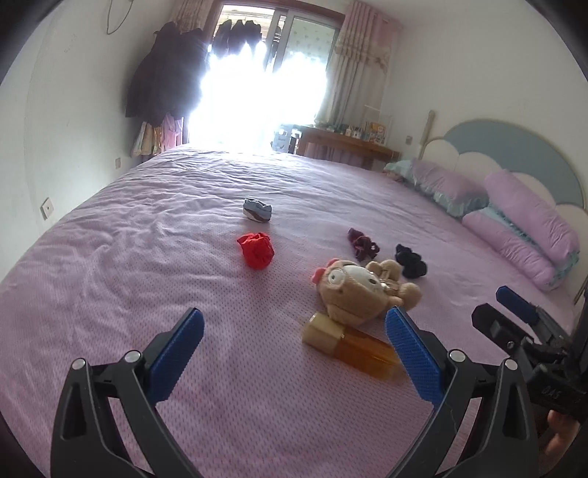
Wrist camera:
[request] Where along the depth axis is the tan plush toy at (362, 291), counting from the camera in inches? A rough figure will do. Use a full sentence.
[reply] From the lens, the tan plush toy at (362, 291) is about 9 inches away.
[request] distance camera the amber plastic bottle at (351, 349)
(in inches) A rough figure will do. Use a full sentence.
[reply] Relative to the camera, the amber plastic bottle at (351, 349) sits at a depth of 8 inches.
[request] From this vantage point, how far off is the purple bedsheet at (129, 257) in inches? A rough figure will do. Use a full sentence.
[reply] The scene depth at the purple bedsheet at (129, 257) is 10 inches.
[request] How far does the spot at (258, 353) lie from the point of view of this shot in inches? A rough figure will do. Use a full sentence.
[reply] From the viewpoint of this photo, the spot at (258, 353) is 8 inches away.
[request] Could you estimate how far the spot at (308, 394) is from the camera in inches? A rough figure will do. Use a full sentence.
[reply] Along the camera's viewing axis, the spot at (308, 394) is 7 inches out.
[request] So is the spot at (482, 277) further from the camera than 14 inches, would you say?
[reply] Yes
